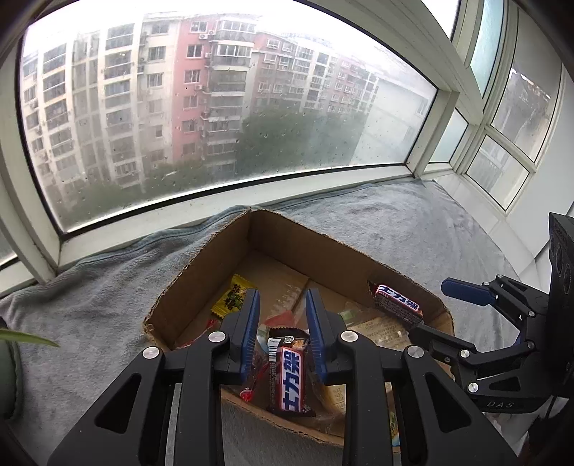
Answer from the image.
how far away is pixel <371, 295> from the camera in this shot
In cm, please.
About 22.9 centimetres.

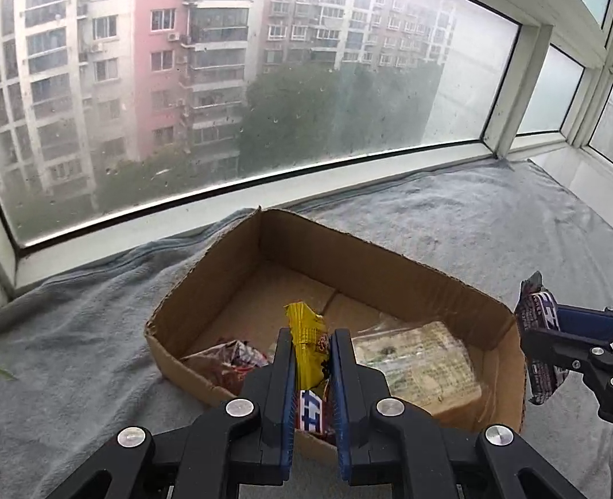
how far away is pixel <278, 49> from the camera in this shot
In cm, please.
About 32.1 centimetres.

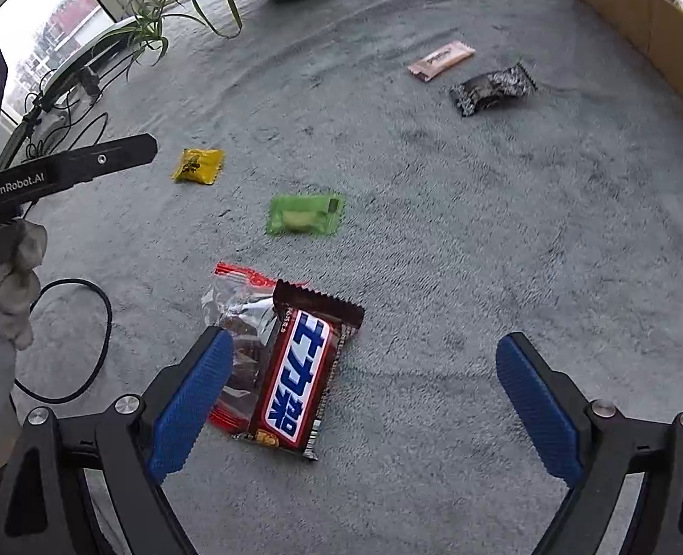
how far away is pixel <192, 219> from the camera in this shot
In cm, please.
About 22.3 centimetres.

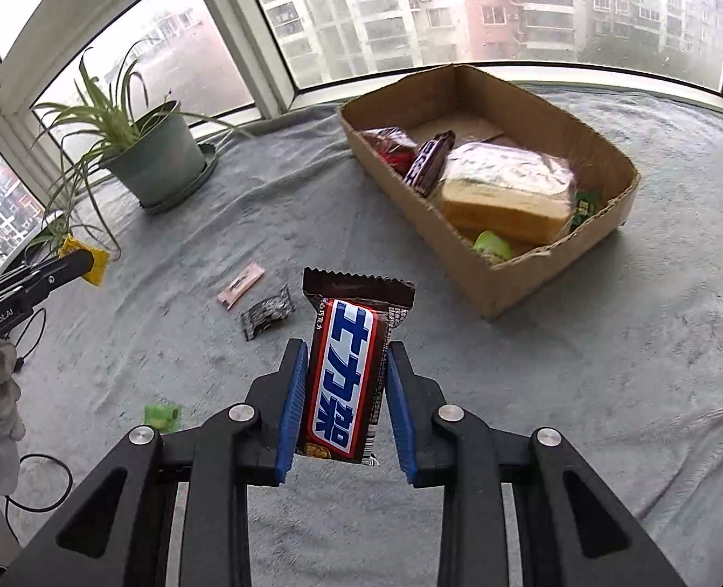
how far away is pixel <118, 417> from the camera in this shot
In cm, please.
About 23.9 centimetres.

